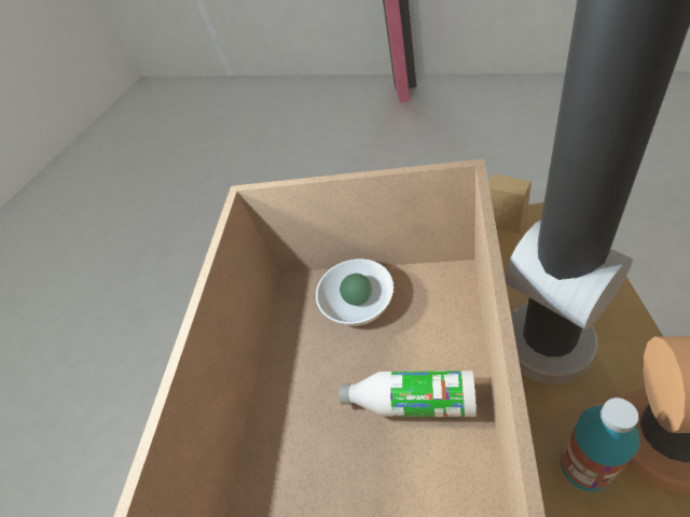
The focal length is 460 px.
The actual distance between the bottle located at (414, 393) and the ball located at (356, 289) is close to 20.9cm.
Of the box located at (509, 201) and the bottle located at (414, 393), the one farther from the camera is the box.
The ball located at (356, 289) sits 76.8cm from the camera.
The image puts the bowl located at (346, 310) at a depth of 80.6cm.
